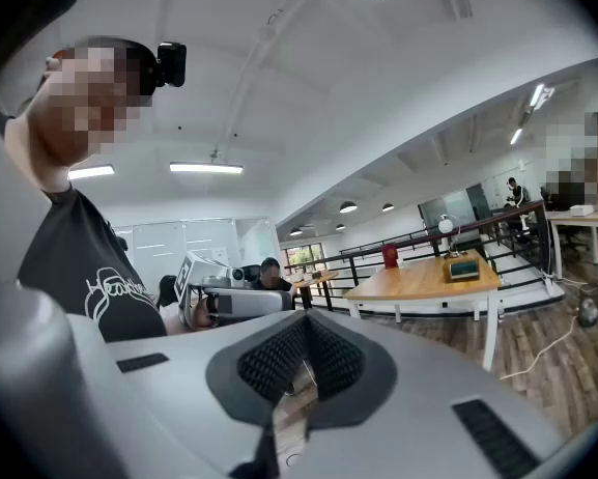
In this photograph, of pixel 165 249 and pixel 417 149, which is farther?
pixel 417 149

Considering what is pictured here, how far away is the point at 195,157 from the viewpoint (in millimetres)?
2881

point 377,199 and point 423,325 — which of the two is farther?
point 377,199

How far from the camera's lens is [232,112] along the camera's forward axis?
7.344 ft

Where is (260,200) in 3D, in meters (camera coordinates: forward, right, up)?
(4.200, -1.068, 1.074)

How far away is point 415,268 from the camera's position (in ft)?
4.161

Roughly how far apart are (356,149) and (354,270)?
78.03 inches

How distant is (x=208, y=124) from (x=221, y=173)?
1340 millimetres

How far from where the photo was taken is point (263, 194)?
429.5 cm

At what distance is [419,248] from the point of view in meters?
5.786

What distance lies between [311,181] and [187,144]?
2733 millimetres

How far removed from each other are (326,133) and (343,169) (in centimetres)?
92.4

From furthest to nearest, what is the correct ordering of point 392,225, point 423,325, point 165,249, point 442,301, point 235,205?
point 392,225
point 235,205
point 165,249
point 423,325
point 442,301

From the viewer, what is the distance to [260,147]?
10.622ft

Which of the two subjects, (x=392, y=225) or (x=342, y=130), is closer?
(x=342, y=130)

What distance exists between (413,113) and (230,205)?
401.7 cm

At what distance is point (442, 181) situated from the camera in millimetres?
4731

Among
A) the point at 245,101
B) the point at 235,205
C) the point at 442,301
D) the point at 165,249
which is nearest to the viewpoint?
the point at 442,301

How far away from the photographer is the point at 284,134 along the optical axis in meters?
3.025

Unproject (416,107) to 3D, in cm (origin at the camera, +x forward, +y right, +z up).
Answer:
(132.4, 150.2, 169.2)

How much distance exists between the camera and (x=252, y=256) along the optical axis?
12.485ft

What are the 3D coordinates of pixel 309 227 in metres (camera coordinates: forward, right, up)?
(6.977, 0.464, 0.534)

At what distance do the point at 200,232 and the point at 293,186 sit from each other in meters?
2.401
